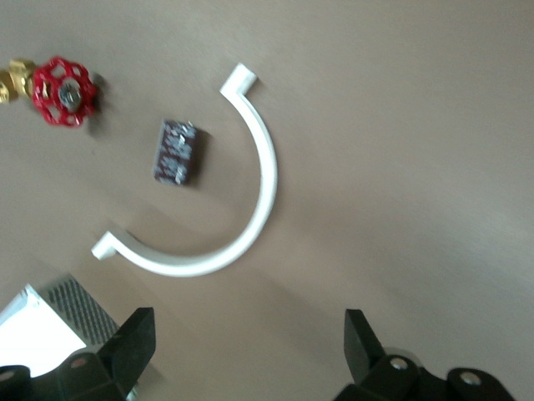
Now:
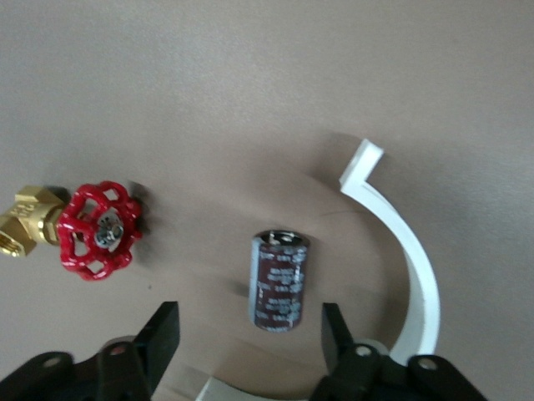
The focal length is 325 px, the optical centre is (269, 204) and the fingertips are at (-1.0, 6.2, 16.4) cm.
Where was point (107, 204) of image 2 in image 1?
[71, 74]
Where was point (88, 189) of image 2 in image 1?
[60, 59]
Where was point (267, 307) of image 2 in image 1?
[161, 162]
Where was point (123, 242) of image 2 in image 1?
[79, 109]
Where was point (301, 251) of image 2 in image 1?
[191, 130]
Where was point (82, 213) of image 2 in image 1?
[52, 72]
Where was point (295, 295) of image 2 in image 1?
[183, 161]
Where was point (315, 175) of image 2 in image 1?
[212, 84]
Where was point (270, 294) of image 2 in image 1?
[165, 153]
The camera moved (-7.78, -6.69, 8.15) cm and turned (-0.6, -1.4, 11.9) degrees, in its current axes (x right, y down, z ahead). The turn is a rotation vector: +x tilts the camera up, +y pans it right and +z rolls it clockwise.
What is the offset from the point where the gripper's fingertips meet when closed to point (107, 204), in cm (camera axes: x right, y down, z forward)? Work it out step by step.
Match in image 1: (71, 74)
Lens distortion: small
Corrected for the turn = (71, 74) rotated by (0.6, 1.4, -11.9) degrees = (59, 114)
Parallax in y = 114 - 204 = -90 px
Pixels from centre = 114 - 204 = -90 px
Depth = (focal length · move down - pixels from centre · move ahead) / parallax = (325 · (-6.69) - (-90) · 8.15) / (-90) = (-2174.25 - (-733.5)) / (-90) = -1440.75 / (-90) = 16.0 cm
Right of the camera = (x - centre x) · depth / focal length = (107 - 269) · 16.0 / 325 = -8.0 cm
Down from the camera = (y - centre y) · depth / focal length = (204 - 204) · 16.0 / 325 = 0.0 cm
From the fingertips = (right, down, depth) - fingertips = (-8.0, 0.0, 16.0) - (-1.0, 6.2, 16.4) = (-7.0, -6.2, -0.4) cm
Between the fingers? no
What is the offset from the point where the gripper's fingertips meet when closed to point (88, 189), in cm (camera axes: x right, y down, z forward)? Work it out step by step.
Match in image 1: (60, 59)
Lens distortion: small
Corrected for the turn = (60, 59) rotated by (0.6, 1.4, -11.9) degrees = (45, 102)
Parallax in y = 102 - 189 = -87 px
Pixels from centre = 102 - 204 = -102 px
Depth = (focal length · move down - pixels from centre · move ahead) / parallax = (325 · (-6.69) - (-102) · 8.15) / (-87) = (-2174.25 - (-831.3)) / (-87) = -1342.95 / (-87) = 15.4 cm
Right of the camera = (x - centre x) · depth / focal length = (88 - 269) · 15.4 / 325 = -8.6 cm
Down from the camera = (y - centre y) · depth / focal length = (189 - 204) · 15.4 / 325 = -0.7 cm
From the fingertips = (right, down, depth) - fingertips = (-8.6, -0.7, 15.4) - (-1.0, 6.2, 16.4) = (-7.6, -6.9, -1.0) cm
Between the fingers? no
